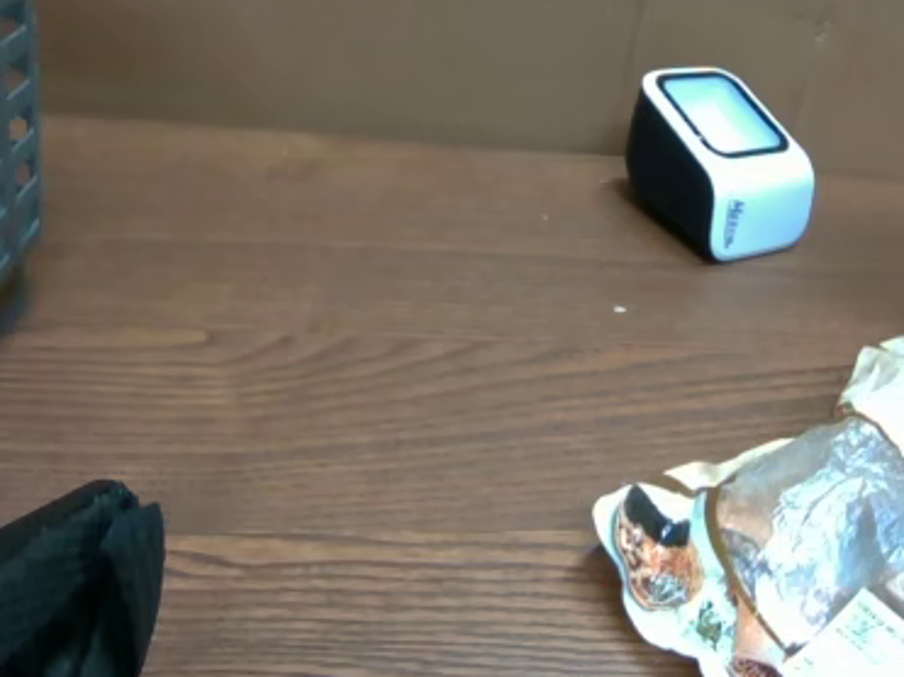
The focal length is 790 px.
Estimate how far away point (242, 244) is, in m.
0.46
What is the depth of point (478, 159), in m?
0.61
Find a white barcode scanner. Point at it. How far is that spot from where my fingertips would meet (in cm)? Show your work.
Where the fingertips would meet: at (516, 529), depth ≈ 9.5 cm
White barcode scanner: at (720, 164), depth ≈ 49.4 cm
Forward = object depth - fingertip depth = 49.4 - 9.5 = 39.9 cm
Right of the fingertips ≈ 12.3 cm
Down from the fingertips ≈ -8.7 cm
Straight-line distance = sqrt(forward^2 + right^2 + down^2) = sqrt(39.9^2 + 12.3^2 + (-8.7)^2) = 42.6 cm
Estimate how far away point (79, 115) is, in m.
0.59
